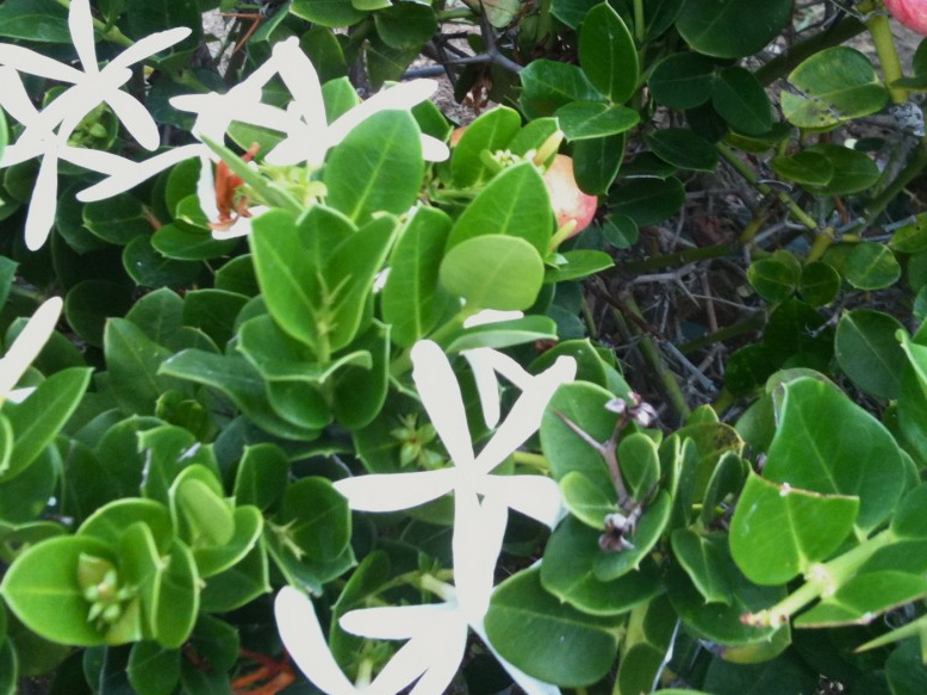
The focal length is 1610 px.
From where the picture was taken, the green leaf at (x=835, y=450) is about 35.5 cm away.
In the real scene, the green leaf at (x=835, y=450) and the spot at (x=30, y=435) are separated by 17.4 cm, point to point.
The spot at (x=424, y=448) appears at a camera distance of 36.7 cm.
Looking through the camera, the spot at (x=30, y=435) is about 33.9 cm away.
